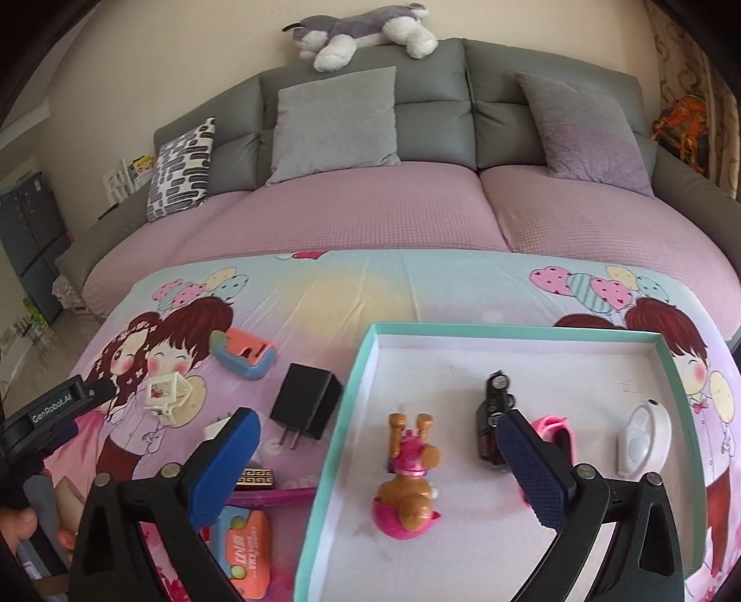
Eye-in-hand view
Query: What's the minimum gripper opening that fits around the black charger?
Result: Close to 4.5 centimeters.
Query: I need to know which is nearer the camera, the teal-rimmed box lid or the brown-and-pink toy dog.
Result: the brown-and-pink toy dog
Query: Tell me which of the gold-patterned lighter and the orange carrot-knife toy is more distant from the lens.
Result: It would be the gold-patterned lighter.
